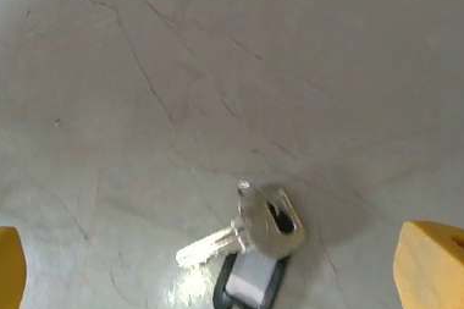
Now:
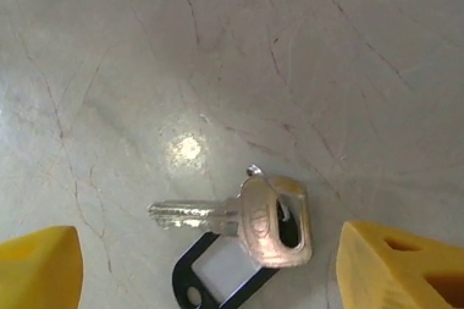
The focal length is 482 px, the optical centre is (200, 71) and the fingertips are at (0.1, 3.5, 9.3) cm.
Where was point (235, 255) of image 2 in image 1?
[254, 263]
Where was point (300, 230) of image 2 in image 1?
[290, 216]
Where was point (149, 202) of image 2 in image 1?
[174, 255]
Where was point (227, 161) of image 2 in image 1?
[222, 194]
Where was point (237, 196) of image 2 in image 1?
[238, 215]
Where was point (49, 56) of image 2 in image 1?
[56, 179]
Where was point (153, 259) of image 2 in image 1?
[194, 302]
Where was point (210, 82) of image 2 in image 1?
[189, 143]
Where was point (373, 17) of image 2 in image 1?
[280, 54]
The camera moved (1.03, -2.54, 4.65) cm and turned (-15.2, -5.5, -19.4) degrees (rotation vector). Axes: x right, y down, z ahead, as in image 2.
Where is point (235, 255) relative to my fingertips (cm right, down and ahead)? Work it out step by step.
Match in image 1: (254, 263)
Lens distortion: small
Corrected for the turn = (254, 263) rotated by (15.2, 5.5, 19.4) degrees = (253, 143)
Shift in y = 143 - 255 = -112 px
Pixels from centre = 143 - 71 = 72 px
Depth = (focal length * move down - pixels from centre * move ahead) / shift = (482 * (-2.54) - 72 * 4.65) / (-112) = (-1224.28 - 334.8) / (-112) = -1559.08 / (-112) = 13.9 cm
Right of the camera = (x - centre x) * depth / focal length = (235 - 200) * 13.9 / 482 = 1.0 cm
Down from the camera = (y - centre y) * depth / focal length = (255 - 71) * 13.9 / 482 = 5.3 cm
Offset = (right, down, depth) - fingertips = (1.0, 5.3, 13.9) - (0.1, 3.5, 9.3) = (0.9, 1.8, 4.6) cm
Between the fingers? no
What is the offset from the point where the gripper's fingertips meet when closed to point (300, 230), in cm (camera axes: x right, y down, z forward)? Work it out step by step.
Match in image 1: (290, 216)
Lens distortion: small
Corrected for the turn = (290, 216) rotated by (15.2, 5.5, 19.4) degrees = (301, 116)
Shift in y = 116 - 230 = -114 px
Pixels from centre = 116 - 71 = 45 px
Depth = (focal length * move down - pixels from centre * move ahead) / shift = (482 * (-2.54) - 45 * 4.65) / (-114) = (-1224.28 - 209.25) / (-114) = -1433.53 / (-114) = 12.6 cm
Right of the camera = (x - centre x) * depth / focal length = (300 - 200) * 12.6 / 482 = 2.6 cm
Down from the camera = (y - centre y) * depth / focal length = (230 - 71) * 12.6 / 482 = 4.2 cm
Offset = (right, down, depth) - fingertips = (2.6, 4.2, 12.6) - (0.1, 3.5, 9.3) = (2.5, 0.7, 3.3) cm
Between the fingers? no
